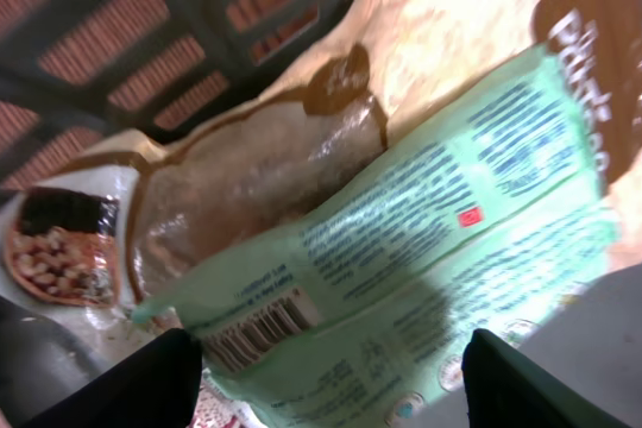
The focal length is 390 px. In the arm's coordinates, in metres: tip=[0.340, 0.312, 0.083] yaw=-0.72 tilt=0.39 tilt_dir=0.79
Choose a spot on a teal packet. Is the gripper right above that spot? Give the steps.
Teal packet: pixel (334, 309)
Going straight down, the gripper lands at: (314, 351)
Offset right in the picture ≈ 0.004 m
Offset up in the picture ≈ 0.010 m
Picture right, in the arm's axes = (cos(yaw), sin(yaw)) = (cos(-0.72), sin(-0.72)) = (0.752, -0.659)
Picture up, in the arm's axes = (-sin(yaw), cos(yaw)) = (0.659, 0.752)
Move = offset right × picture right + offset up × picture up = 0.004 × (0.752, -0.659) + 0.010 × (0.659, 0.752) = (0.010, 0.005) m
Target = tip + move = (0.340, 0.312) + (0.010, 0.005) = (0.350, 0.317) m
Length of the move = √(0.010² + 0.005²) = 0.011 m
Lined up (within 0.02 m)? 0.011 < 0.02, so yes
